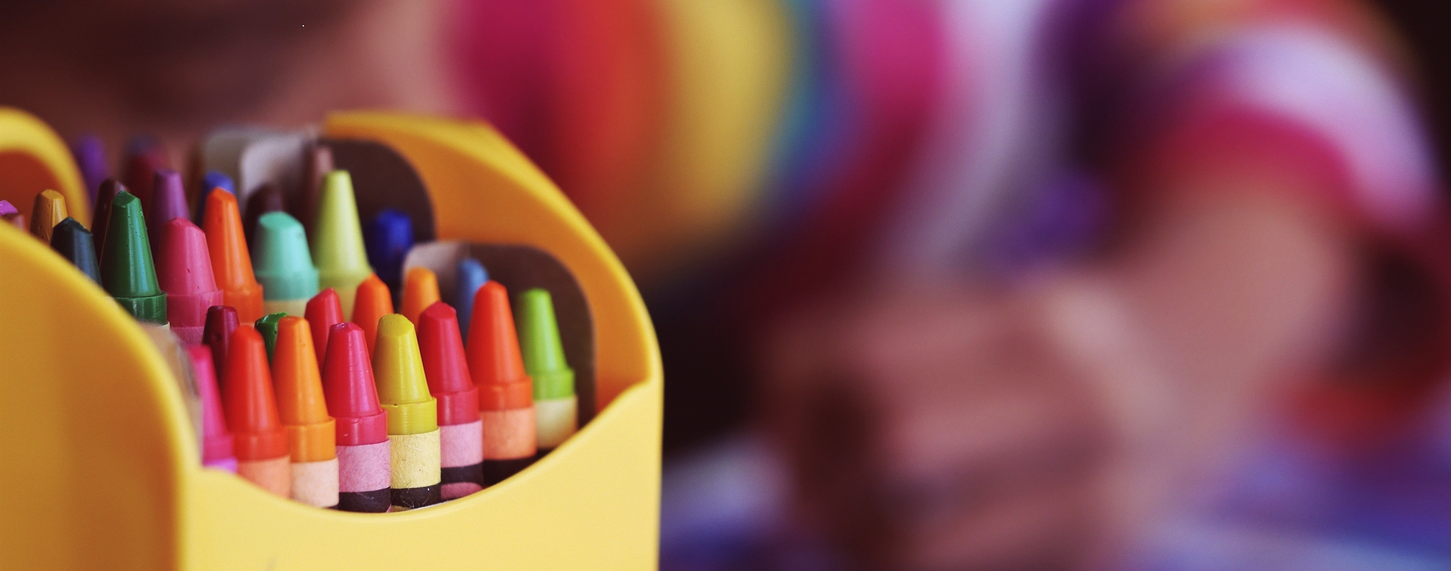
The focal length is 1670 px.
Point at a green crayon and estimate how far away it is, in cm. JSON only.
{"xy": [547, 369], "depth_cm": 26.6}
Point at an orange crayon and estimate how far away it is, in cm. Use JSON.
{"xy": [305, 414], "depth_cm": 22.6}
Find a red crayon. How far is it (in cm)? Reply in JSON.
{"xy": [357, 423], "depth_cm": 23.2}
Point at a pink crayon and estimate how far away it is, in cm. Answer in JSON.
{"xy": [186, 278], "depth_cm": 24.0}
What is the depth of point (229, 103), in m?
0.388
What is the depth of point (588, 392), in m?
0.281
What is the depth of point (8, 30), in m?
0.375
